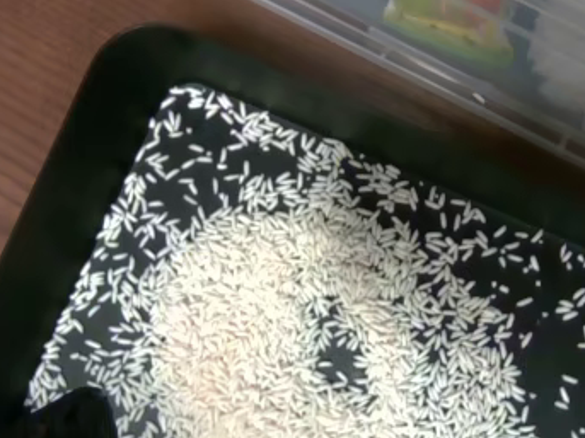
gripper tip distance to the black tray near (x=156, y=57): 17 cm.
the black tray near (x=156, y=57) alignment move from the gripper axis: 8 cm to the left, 3 cm up.
